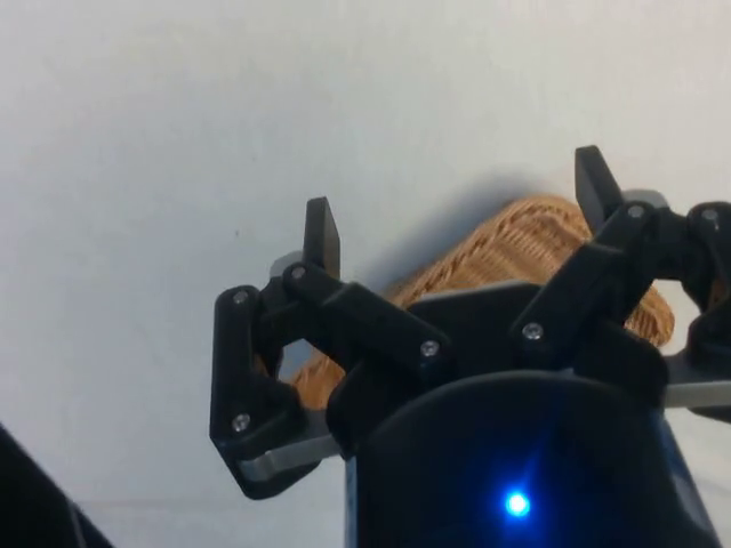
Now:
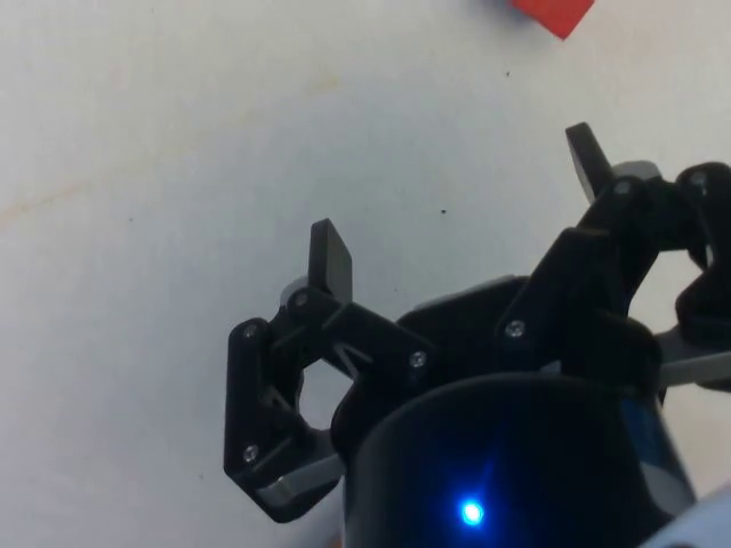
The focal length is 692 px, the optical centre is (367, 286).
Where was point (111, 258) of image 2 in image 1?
out of view
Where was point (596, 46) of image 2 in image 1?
out of view
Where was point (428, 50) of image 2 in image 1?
out of view
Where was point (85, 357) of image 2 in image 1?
[165, 71]
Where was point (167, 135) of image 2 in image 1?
out of view
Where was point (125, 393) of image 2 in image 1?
[192, 123]
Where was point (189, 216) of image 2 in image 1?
out of view
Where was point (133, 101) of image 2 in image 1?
out of view
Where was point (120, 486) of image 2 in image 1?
[153, 230]
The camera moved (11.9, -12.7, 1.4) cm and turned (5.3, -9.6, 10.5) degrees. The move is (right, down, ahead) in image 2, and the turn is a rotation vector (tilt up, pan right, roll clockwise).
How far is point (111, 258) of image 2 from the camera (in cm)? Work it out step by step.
In image 1: out of view, so can't triangulate
Depth by eye: about 43.4 cm
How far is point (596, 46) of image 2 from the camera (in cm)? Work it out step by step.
In image 1: out of view, so can't triangulate
Depth by eye: about 37.2 cm
